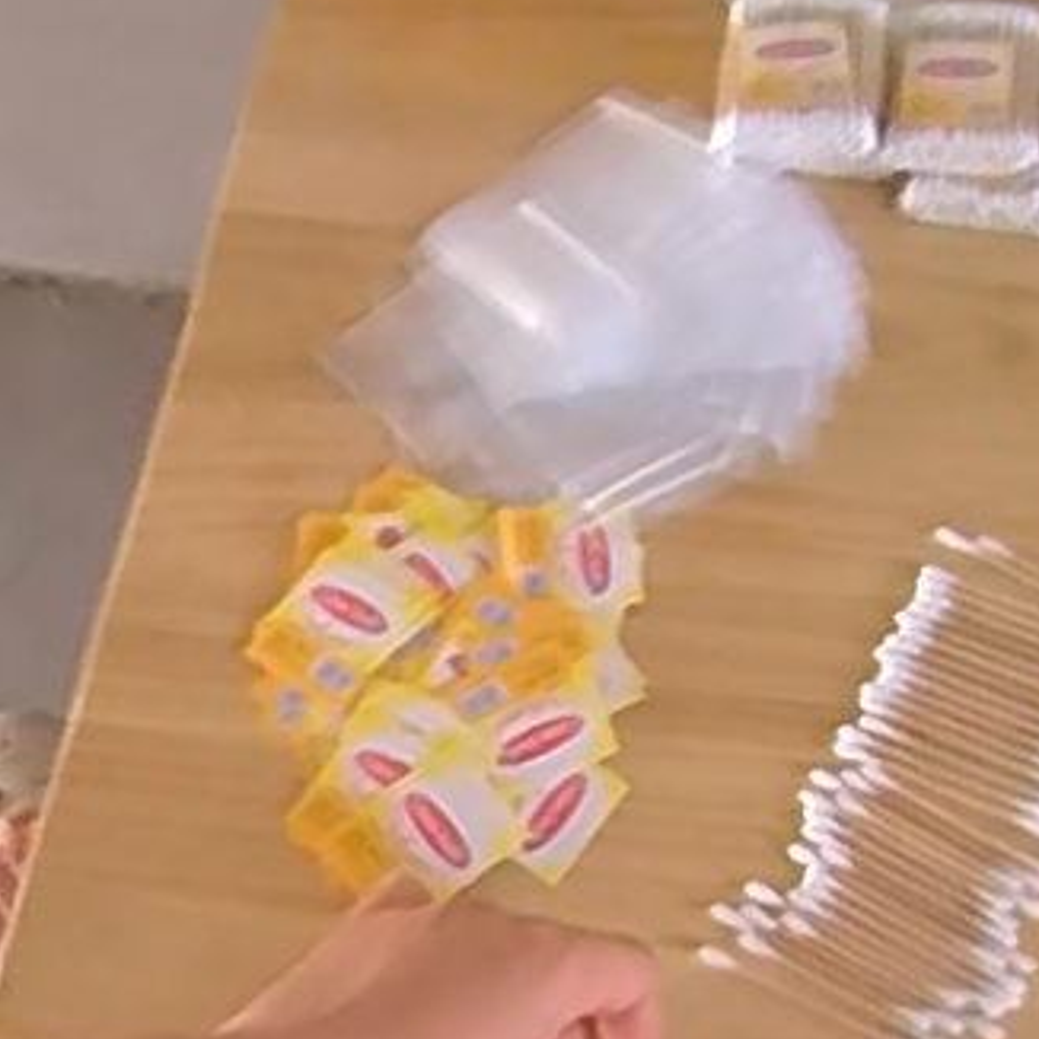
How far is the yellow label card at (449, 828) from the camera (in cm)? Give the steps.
Edge pixels: (399, 867), (510, 789)
Real span ≈ 4.0 cm
Apparent span = √((510 − 399)² + (867 − 789)²) = 136 px
Focal length ≈ 1870 px
Depth = focal length × real span / apparent span = 1870 × 4.0 / 136 = 55.0 cm
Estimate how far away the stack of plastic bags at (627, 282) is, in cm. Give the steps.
Edge pixels: (445, 484), (786, 178)
Real span ≈ 15.5 cm
Apparent span = √((786 − 445)² + (484 − 178)²) = 458 px
Depth = focal length × real span / apparent span = 1870 × 15.5 / 458 = 63.3 cm
